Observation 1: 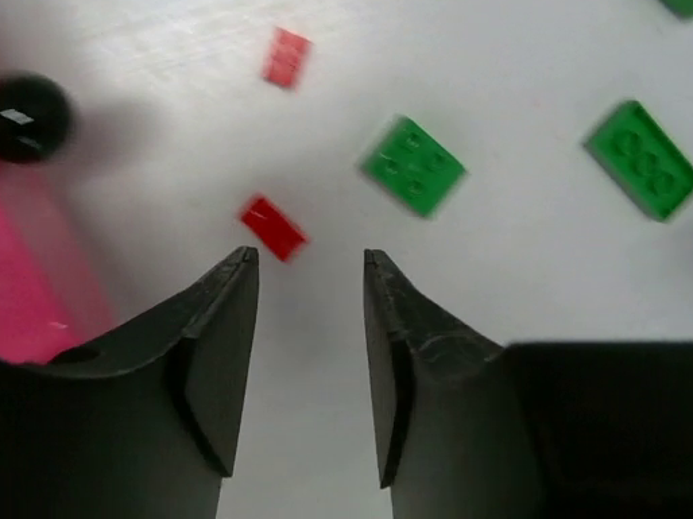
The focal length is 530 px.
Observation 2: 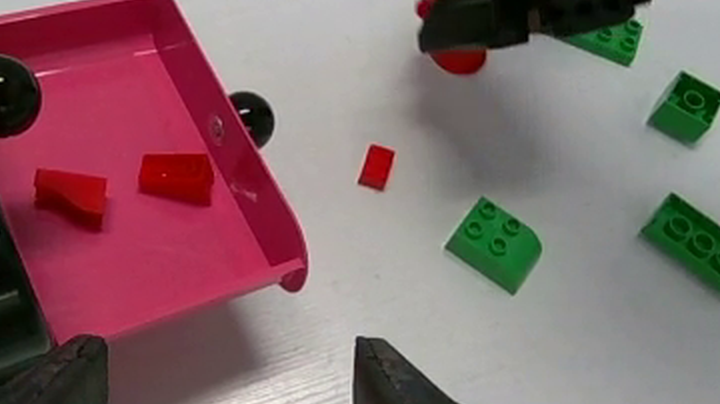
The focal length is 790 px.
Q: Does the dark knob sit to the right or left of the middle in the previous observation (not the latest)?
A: Left
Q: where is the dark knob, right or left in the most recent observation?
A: Left
